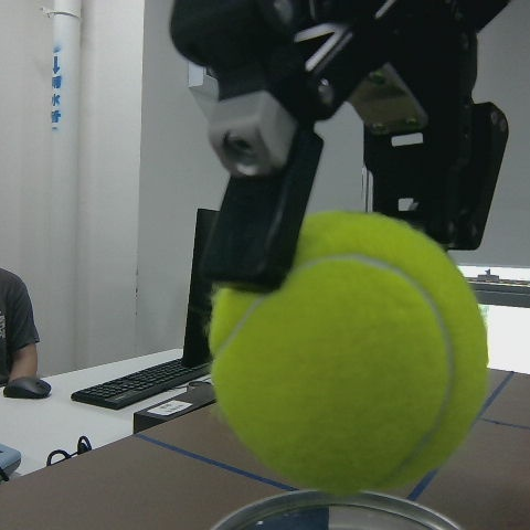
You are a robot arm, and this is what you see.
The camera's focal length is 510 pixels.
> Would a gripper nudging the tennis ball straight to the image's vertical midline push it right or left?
left
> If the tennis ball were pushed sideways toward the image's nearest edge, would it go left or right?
right
